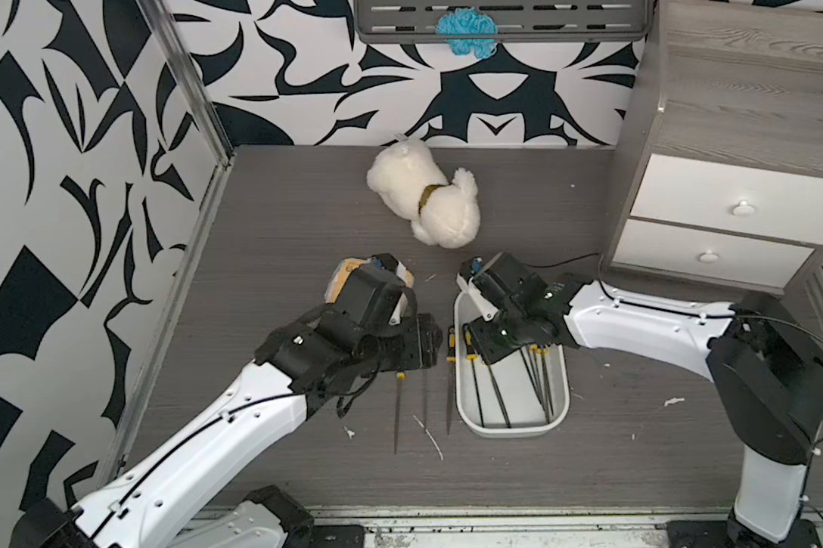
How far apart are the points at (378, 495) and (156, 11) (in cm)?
86.4
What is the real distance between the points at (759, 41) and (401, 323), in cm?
70.4
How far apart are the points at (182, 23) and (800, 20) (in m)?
1.030
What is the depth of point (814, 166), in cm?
77.0
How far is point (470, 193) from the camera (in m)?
1.029
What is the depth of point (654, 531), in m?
0.780
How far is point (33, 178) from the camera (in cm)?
73.7
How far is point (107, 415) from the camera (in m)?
0.878
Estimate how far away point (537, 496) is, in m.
0.806
